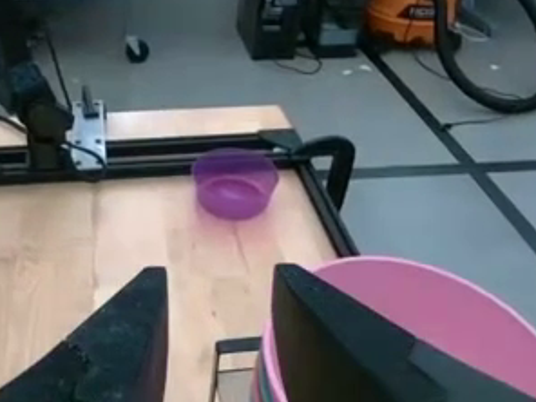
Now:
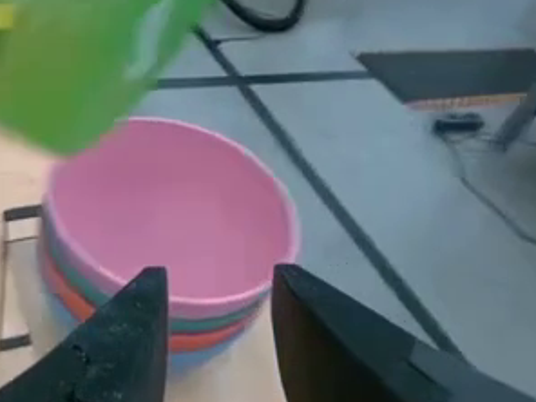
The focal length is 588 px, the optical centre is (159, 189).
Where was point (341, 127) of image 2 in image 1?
out of view
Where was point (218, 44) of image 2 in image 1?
[448, 128]
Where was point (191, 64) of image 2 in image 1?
[413, 150]
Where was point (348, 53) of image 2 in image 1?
out of view
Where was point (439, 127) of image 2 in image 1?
out of view
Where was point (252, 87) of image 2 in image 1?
[490, 176]
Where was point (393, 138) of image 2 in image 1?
out of view
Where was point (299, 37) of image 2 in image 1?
out of view
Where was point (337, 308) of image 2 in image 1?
on the gripper
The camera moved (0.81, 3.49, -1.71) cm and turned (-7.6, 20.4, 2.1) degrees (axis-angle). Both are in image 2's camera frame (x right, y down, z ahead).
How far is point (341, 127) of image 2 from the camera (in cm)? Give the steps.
Match in image 1: out of view, so can't triangulate
Depth by eye ≈ 250.9 cm
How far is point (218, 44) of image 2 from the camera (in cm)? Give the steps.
Match in image 1: (448, 128)
Lens distortion: small
Without the rotation = (448, 128) rotated by (7.6, -20.4, -2.1) degrees = (218, 51)
Disparity in y = 51 − 44 = 7 px, too small to triangulate
Depth by eye ≈ 281.1 cm
